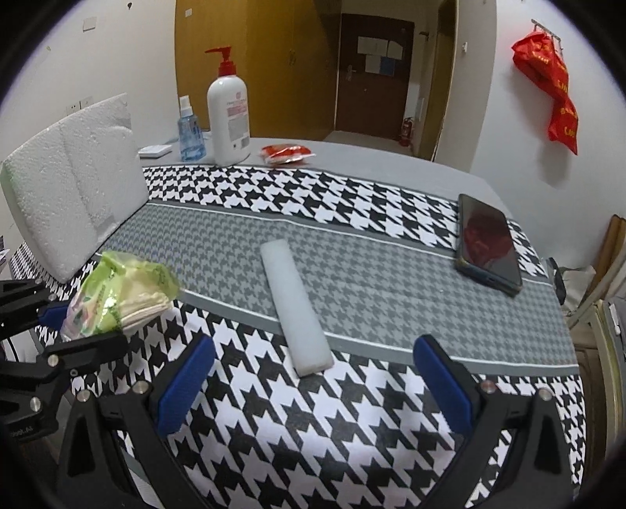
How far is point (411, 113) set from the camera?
9.314 ft

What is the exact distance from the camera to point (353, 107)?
305.6cm

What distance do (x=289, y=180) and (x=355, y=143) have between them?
3098 mm

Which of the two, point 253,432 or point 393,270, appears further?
point 393,270

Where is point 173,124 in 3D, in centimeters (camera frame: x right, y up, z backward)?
(-97.9, 99.4, -124.7)

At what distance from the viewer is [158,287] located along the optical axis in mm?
113

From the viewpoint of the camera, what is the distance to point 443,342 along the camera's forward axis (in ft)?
0.461

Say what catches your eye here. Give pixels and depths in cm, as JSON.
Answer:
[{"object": "red sachet", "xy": [285, 153], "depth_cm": 31.6}]

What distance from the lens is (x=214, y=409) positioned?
10.8cm

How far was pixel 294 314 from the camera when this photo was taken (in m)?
0.145

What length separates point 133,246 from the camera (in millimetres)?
202

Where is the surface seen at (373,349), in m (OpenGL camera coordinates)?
(0.037, -0.051, -0.139)

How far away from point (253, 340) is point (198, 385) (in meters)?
0.057

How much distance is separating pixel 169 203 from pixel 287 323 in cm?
24.0

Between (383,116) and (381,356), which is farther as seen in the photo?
(383,116)

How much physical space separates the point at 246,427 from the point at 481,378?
14.9cm

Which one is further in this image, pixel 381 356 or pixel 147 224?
pixel 147 224

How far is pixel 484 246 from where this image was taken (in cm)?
19.9
